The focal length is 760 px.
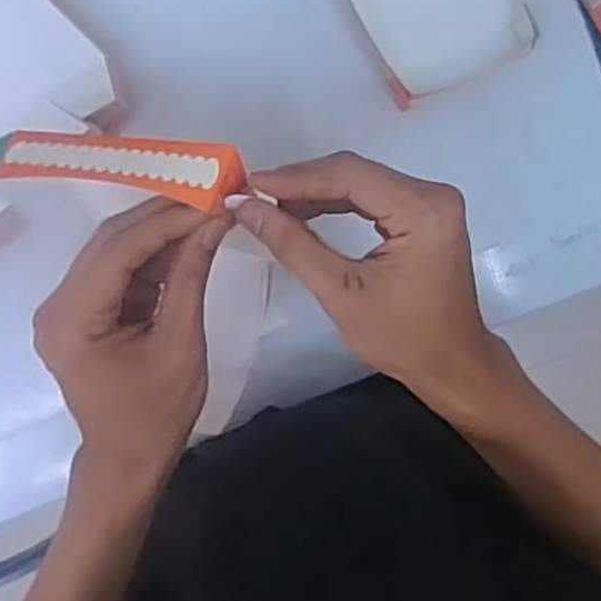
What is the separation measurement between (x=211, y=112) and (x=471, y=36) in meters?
0.199

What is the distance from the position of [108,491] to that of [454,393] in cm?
16.6

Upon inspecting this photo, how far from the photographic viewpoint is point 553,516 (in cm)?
39.3

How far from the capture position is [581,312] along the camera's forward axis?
2.063m

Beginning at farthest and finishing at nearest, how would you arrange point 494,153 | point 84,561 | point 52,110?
point 494,153
point 52,110
point 84,561

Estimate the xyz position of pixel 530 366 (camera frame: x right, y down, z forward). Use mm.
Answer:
(637, 175, 2087)

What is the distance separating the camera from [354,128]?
1.806ft

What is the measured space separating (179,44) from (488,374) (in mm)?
337

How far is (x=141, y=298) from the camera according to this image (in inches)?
14.79

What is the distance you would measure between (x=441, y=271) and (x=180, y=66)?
30.6 centimetres

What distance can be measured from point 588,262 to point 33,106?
16.22 inches

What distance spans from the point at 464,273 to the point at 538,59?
26.1cm

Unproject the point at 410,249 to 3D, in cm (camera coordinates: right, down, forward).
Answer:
(4.9, -2.3, 32.9)

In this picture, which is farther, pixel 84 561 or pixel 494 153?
pixel 494 153

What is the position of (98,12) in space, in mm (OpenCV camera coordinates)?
(-145, -209, 544)

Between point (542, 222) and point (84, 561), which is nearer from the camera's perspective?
point (84, 561)

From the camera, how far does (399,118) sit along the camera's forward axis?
0.550m

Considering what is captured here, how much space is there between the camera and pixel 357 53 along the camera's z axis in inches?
21.21

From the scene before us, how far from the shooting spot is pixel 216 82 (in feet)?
1.798

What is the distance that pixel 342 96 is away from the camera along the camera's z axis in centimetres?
54.5

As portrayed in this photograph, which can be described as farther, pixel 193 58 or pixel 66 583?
pixel 193 58

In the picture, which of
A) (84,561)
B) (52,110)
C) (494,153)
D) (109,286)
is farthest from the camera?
(494,153)

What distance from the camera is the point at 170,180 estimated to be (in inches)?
13.70
